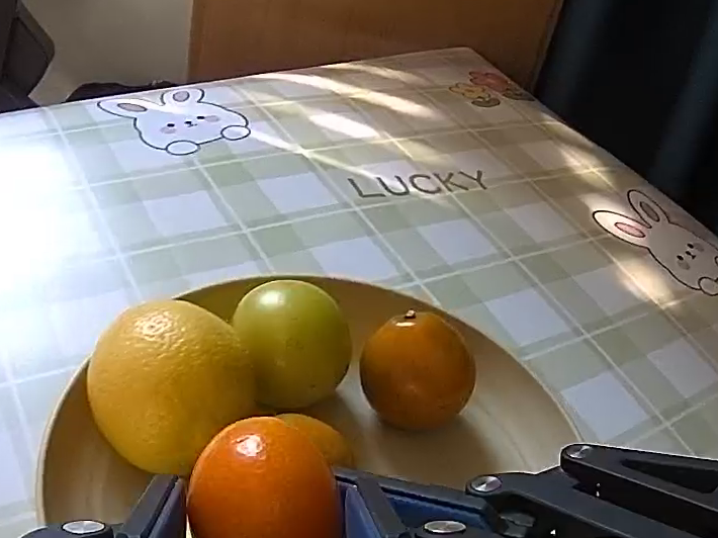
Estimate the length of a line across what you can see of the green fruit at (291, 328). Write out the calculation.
Actual size ≈ 4.6 cm
Endpoints: (274, 280), (317, 401)
Apparent size = sqrt((317 - 274)^2 + (401 - 280)^2) = 128 px
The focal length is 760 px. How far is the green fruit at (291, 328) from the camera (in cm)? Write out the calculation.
Depth = focal length * actual size / apparent size = 760 * 4.6 / 128 = 27.3 cm
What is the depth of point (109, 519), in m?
0.243
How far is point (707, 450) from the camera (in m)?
0.298
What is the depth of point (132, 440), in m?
0.232
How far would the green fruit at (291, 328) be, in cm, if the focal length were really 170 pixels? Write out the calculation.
Depth = focal length * actual size / apparent size = 170 * 4.6 / 128 = 6.1 cm
